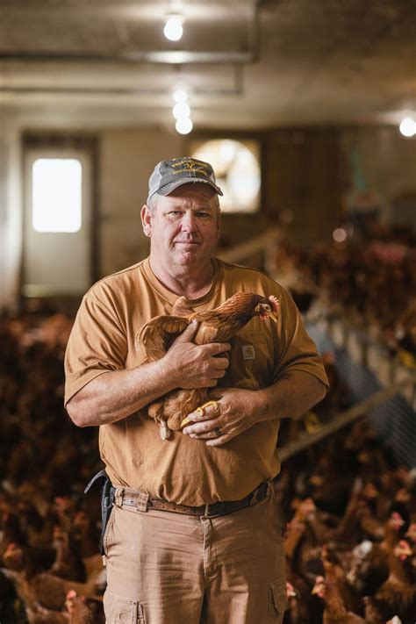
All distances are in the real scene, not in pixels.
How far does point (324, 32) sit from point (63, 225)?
675 cm

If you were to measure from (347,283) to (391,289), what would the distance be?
0.60 meters

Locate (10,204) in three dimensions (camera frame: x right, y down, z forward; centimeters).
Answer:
(-301, -163, 1212)

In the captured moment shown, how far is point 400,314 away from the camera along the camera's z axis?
552cm

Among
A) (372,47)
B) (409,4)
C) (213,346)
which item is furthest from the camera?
(372,47)

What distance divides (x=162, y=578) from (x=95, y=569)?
5.86ft

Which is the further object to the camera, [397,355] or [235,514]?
[397,355]

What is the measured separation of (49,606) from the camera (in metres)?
3.24

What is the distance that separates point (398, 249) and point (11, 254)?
619 cm

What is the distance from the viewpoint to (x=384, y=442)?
5449 millimetres

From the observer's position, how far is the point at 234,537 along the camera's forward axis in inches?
72.9

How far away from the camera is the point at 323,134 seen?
1322cm

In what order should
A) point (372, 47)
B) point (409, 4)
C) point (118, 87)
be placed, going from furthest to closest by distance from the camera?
1. point (118, 87)
2. point (372, 47)
3. point (409, 4)

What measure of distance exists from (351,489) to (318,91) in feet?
21.8

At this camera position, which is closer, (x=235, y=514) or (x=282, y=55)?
(x=235, y=514)

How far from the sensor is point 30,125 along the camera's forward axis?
12.4 m

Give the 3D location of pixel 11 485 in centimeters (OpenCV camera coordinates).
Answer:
(-118, 105, 479)

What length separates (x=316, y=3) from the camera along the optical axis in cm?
578

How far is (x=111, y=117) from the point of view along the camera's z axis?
1218cm

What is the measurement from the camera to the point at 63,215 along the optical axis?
12539 millimetres

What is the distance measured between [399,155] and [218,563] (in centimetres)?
1204

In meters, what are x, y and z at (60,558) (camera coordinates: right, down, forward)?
(-0.63, 1.06, 3.41)

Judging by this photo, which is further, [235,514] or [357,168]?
[357,168]
